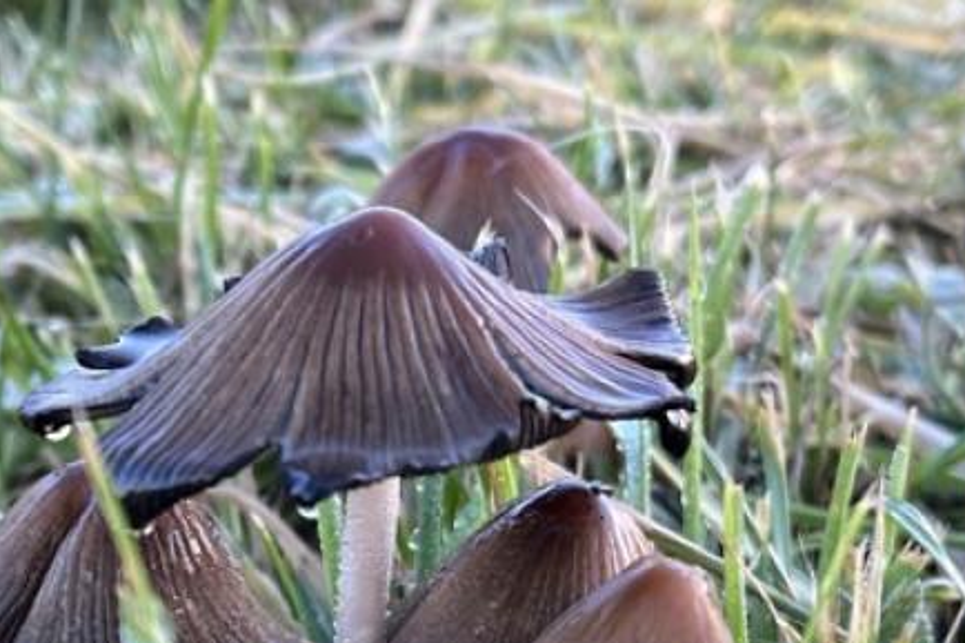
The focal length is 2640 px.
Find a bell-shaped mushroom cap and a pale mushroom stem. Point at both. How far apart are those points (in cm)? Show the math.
Bell-shaped mushroom cap: pixel (365, 370), depth ≈ 19.9 cm
Pale mushroom stem: pixel (361, 621), depth ≈ 22.7 cm
Offset in the image plane ≈ 2.0 cm
Depth offset = 22.7 - 19.9 = 2.8 cm
Total distance = √(offset in the image plane² + depth offset²) = √(2.0² + 2.8²) = 3.4 cm
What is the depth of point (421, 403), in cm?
19.7
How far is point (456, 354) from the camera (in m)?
0.200
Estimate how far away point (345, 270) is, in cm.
20.2
